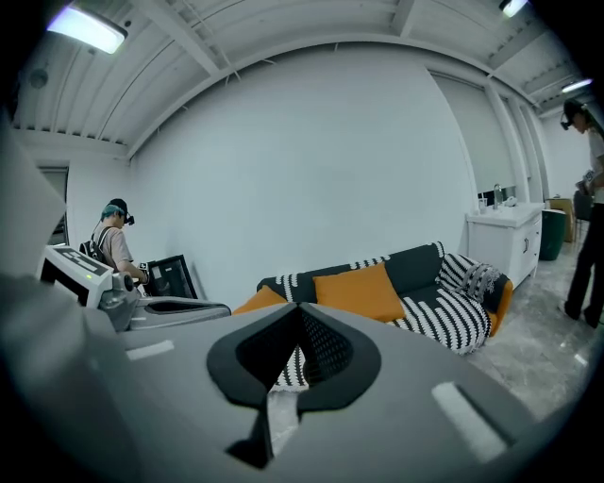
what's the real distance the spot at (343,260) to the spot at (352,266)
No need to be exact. 8 centimeters
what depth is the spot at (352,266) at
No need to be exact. 102 centimeters
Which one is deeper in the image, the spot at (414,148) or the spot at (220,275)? The spot at (220,275)
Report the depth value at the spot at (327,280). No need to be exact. 95 centimeters
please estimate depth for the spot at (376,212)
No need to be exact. 97 centimeters
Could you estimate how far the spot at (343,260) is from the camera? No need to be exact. 107 centimeters
